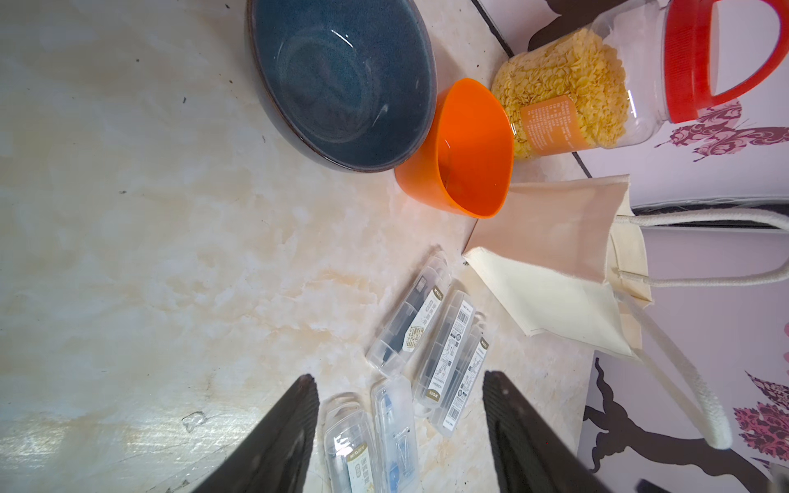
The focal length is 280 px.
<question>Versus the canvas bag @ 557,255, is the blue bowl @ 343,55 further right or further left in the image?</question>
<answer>Left</answer>
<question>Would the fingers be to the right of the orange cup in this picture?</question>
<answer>No</answer>
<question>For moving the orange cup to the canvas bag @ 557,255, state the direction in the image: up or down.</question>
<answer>Down</answer>
